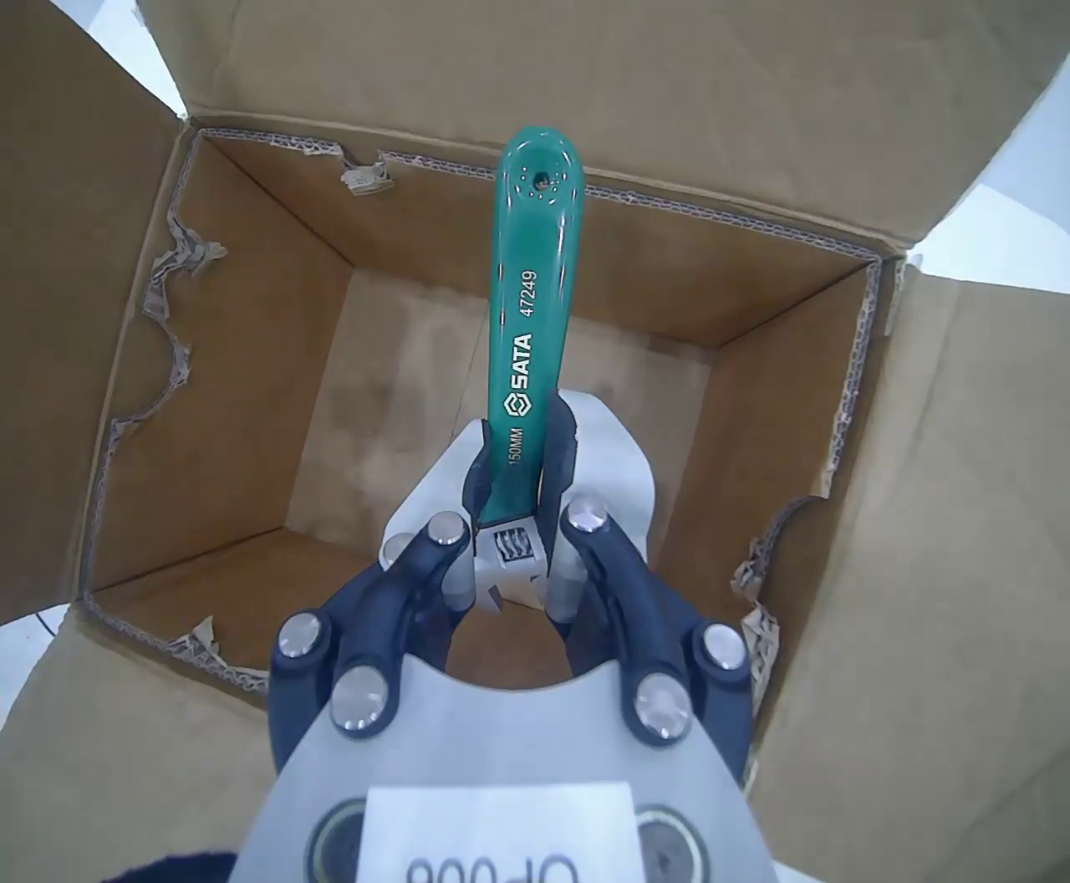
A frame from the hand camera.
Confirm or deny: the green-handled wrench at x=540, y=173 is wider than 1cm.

Yes

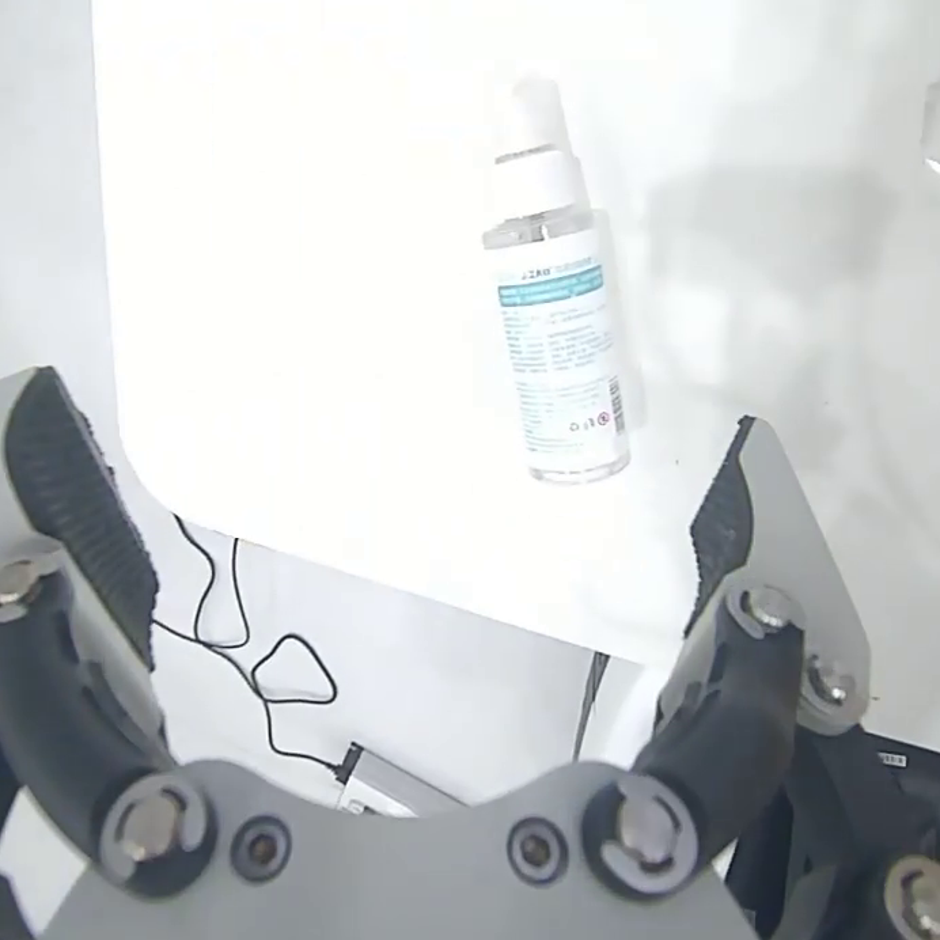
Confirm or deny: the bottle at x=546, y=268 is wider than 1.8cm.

Yes

